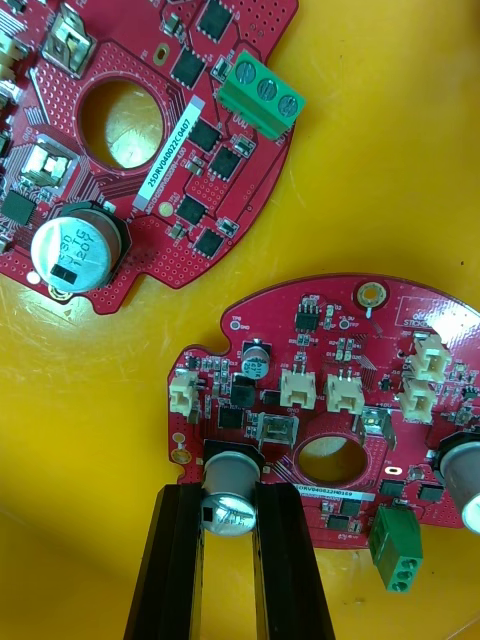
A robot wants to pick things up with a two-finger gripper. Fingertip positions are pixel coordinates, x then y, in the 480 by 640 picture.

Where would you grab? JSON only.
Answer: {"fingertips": [[25, 171], [145, 305]]}

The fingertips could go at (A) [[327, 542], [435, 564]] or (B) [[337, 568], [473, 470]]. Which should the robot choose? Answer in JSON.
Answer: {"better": "A", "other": "blocked"}

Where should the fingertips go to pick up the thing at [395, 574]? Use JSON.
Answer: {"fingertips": [[338, 529], [441, 548]]}

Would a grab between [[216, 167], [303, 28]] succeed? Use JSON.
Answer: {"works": true}

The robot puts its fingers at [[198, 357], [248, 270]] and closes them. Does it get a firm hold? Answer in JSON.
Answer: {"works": false, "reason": "misses"}

